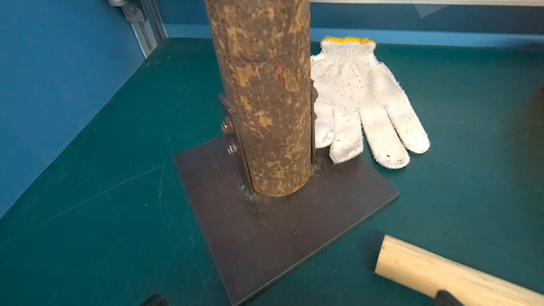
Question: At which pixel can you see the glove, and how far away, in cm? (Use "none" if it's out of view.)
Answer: <360, 104>, 27.5 centimetres

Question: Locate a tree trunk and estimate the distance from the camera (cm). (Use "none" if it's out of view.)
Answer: <252, 54>, 12.4 centimetres

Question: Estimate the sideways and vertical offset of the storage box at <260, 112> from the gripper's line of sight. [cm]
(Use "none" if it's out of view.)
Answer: none

